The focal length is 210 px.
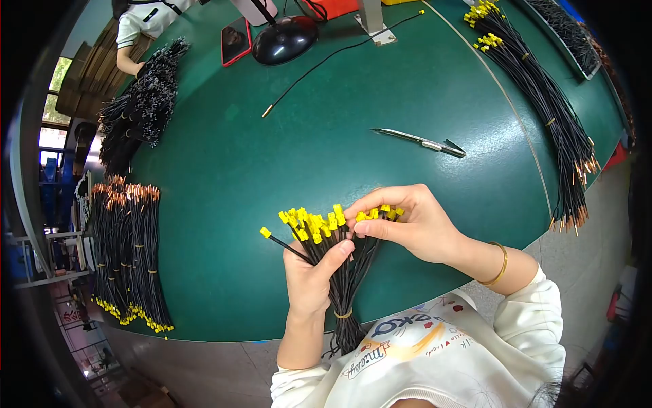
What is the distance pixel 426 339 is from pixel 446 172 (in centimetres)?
22.9

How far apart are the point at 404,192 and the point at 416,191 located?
0.01 meters

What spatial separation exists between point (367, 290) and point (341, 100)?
28.2 cm

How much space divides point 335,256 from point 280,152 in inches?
7.48

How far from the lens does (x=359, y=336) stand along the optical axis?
0.28 metres

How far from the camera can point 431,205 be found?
172 millimetres

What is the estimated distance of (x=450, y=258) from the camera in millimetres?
167

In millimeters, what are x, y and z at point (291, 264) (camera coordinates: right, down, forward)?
(-34, 57, 213)

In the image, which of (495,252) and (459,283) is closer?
(495,252)

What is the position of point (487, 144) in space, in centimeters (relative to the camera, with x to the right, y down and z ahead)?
(24.1, -9.6, 23.0)

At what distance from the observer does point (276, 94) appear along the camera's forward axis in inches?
12.18

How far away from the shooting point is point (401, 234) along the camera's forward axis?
0.17 meters

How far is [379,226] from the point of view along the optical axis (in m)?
0.18

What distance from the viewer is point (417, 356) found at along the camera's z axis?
0.20 meters

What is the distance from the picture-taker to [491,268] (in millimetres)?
175

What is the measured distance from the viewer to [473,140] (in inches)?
9.25

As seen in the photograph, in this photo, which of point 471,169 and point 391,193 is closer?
point 391,193

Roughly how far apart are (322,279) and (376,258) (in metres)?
0.10

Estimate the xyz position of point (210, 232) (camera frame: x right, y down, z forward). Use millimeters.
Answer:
(-212, 43, 347)

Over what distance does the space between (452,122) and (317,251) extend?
259mm
